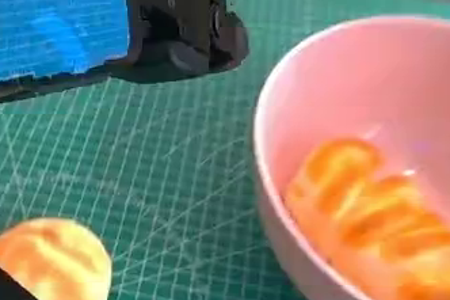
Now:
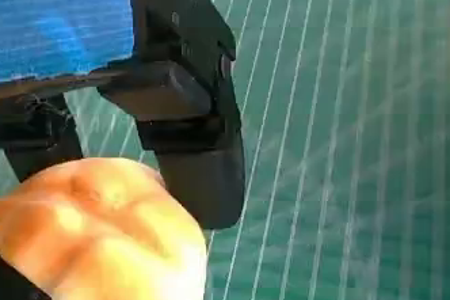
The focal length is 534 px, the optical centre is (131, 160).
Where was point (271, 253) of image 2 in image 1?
[147, 279]
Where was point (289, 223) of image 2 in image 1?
[158, 261]
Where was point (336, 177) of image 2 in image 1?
[189, 233]
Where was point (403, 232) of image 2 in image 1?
[225, 271]
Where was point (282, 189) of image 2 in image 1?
[154, 240]
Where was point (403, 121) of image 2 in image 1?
[232, 201]
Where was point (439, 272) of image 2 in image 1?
[244, 295]
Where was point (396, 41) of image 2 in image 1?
[232, 147]
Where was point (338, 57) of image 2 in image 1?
[196, 154]
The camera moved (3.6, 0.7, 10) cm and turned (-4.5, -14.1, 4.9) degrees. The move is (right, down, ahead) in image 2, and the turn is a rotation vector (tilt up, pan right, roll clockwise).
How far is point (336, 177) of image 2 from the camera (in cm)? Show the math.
Match in image 1: (189, 233)
Lens distortion: small
Without the rotation = (189, 233) rotated by (4.5, 14.1, -4.9) degrees = (332, 182)
Shift in y = 182 - 177 = 5 px, too small to triangulate
Estimated depth ~ 20.4 cm
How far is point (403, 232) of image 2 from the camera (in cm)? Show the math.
Match in image 1: (225, 271)
Lens distortion: small
Without the rotation = (225, 271) rotated by (4.5, 14.1, -4.9) degrees = (376, 220)
Shift in x = 376 - 403 = -27 px
Pixels from centre = 376 - 131 = 245 px
Depth = (focal length * move right - pixels from centre * move ahead) / shift = (534 * 3.6 - 245 * 10) / (-27) = (1922.4 - 2450) / (-27) = -527.6 / (-27) = 19.5 cm
